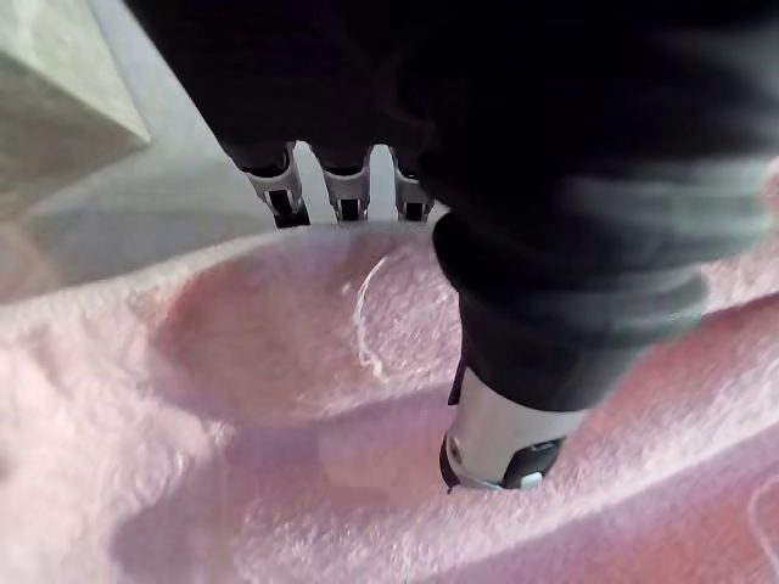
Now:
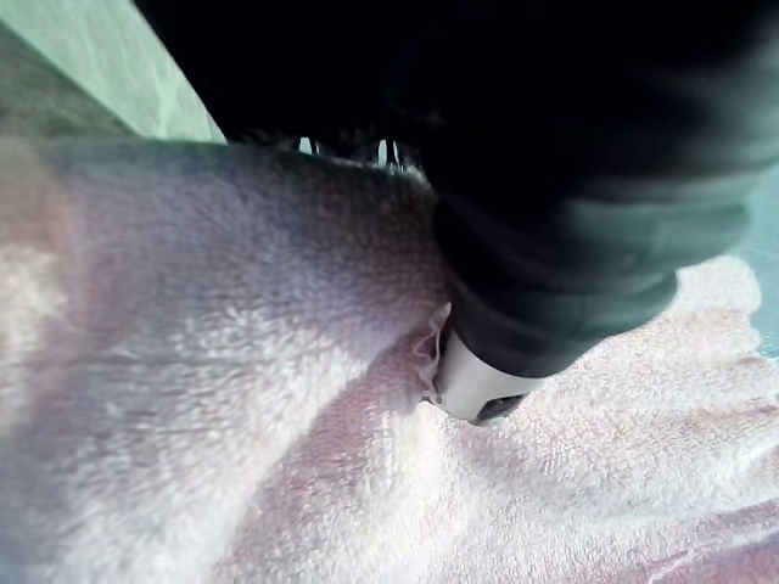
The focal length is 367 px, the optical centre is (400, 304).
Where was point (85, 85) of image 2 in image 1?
out of view
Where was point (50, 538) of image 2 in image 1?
out of view
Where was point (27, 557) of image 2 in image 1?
out of view
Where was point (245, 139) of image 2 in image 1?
moved
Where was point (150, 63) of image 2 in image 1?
out of view
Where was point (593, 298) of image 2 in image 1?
on the gripper
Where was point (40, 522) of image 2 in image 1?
out of view
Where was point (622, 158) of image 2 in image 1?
on the gripper
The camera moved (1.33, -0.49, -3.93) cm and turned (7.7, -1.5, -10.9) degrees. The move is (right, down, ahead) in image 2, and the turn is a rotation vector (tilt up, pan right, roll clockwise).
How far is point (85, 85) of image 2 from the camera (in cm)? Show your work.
Match in image 1: out of view, so can't triangulate
Depth ≈ 11.1 cm
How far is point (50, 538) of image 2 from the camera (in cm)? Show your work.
Match in image 1: out of view, so can't triangulate
Depth ≈ 9.0 cm
